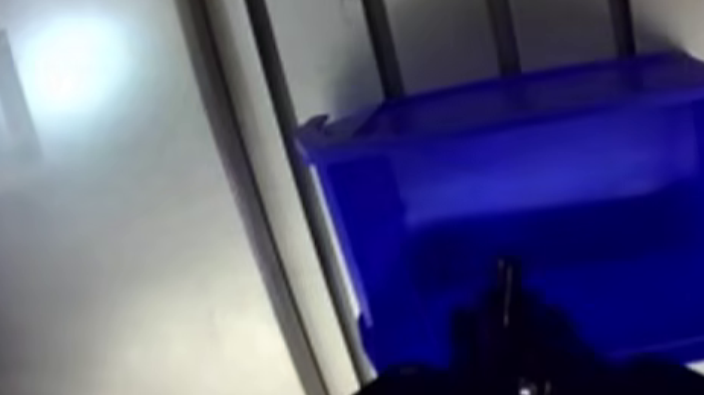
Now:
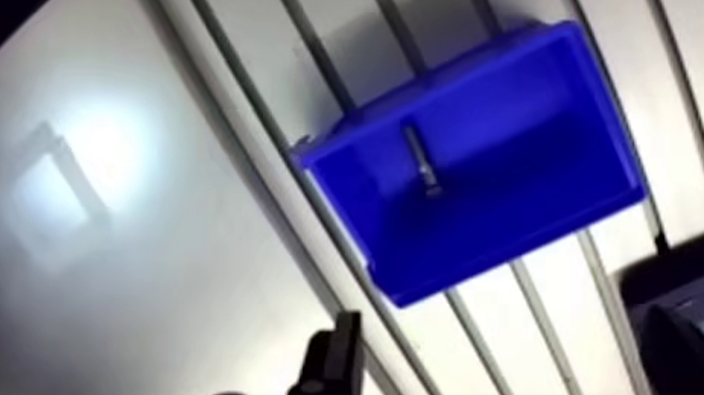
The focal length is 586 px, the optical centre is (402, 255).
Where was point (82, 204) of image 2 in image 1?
[10, 125]
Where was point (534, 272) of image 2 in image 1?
hidden
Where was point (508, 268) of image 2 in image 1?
hidden
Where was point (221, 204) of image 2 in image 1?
[182, 176]
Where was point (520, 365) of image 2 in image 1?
out of view
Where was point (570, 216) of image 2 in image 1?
[664, 342]
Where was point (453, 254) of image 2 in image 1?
hidden
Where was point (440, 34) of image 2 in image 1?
[552, 29]
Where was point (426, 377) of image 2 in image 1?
out of view
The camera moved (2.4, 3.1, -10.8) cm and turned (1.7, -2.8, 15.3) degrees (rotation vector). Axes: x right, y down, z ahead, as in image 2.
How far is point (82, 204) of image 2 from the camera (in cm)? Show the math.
In image 1: (10, 125)
Lens distortion: too large to triangulate
Depth: about 37.6 cm
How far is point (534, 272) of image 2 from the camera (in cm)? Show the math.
In image 1: hidden, so can't triangulate
Depth: about 39.5 cm
